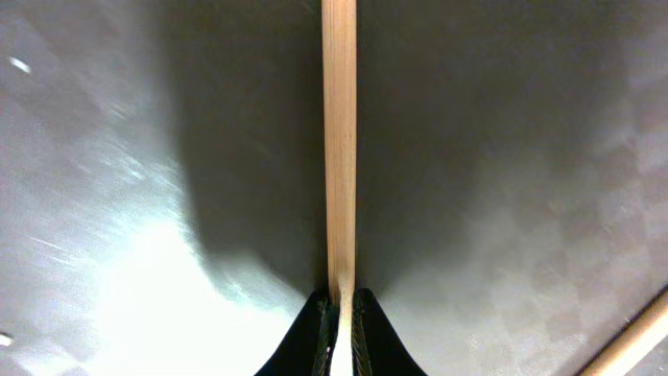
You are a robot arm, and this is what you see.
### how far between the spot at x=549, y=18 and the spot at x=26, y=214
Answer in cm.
Around 12.9 centimetres.

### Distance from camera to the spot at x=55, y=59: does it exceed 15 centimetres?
no

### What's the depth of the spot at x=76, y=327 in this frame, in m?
The spot at x=76, y=327 sits about 0.091 metres away.

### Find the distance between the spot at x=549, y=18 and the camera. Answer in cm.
7.6 centimetres or so.

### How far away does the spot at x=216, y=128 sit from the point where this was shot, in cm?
About 7.6 centimetres.

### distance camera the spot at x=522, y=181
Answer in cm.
Estimated at 9.1 centimetres.

